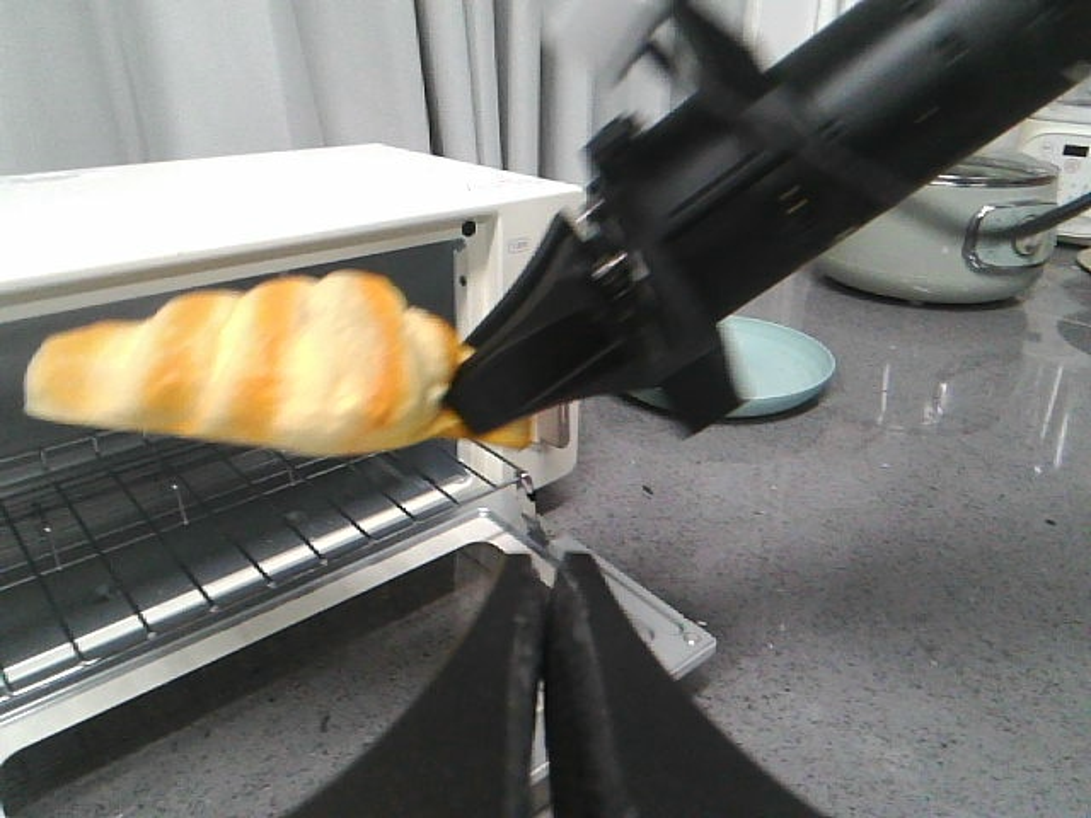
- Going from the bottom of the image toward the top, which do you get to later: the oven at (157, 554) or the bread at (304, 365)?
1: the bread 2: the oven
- 1
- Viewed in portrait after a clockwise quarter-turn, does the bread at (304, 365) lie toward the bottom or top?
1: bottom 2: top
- 2
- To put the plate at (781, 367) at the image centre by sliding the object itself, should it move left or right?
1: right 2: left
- 2
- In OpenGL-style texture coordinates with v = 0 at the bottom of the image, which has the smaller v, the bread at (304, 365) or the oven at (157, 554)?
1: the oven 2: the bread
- 1
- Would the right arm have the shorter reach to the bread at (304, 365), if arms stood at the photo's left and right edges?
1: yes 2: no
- 2
